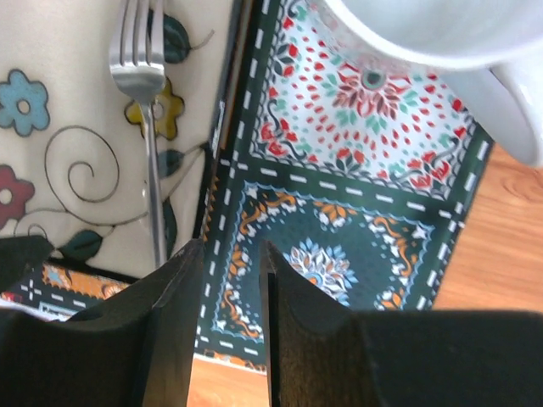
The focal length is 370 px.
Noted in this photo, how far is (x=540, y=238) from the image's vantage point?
0.20 meters

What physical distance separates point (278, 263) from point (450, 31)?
5.47 inches

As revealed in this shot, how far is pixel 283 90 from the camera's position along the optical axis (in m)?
0.19

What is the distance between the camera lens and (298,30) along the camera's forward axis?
180 millimetres

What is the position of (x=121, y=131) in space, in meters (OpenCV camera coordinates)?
(-0.082, -0.039, 0.193)

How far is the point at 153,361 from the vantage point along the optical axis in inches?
2.70

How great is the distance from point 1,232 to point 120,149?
0.310ft

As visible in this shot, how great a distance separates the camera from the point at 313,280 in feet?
0.71

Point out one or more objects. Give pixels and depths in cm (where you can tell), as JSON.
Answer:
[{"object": "plate", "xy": [58, 85], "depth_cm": 18.9}, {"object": "white mug", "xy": [517, 94]}]

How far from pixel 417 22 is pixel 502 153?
0.08m

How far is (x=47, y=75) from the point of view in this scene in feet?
0.62

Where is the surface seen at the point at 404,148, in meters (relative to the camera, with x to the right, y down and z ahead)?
(0.068, -0.028, 0.192)

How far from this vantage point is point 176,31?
175 mm

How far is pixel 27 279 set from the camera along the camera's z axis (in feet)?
0.78

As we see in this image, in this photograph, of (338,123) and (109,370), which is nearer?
(109,370)

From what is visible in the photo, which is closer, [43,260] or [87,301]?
[43,260]

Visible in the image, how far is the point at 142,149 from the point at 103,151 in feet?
0.08

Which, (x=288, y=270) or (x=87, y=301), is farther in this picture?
(x=87, y=301)
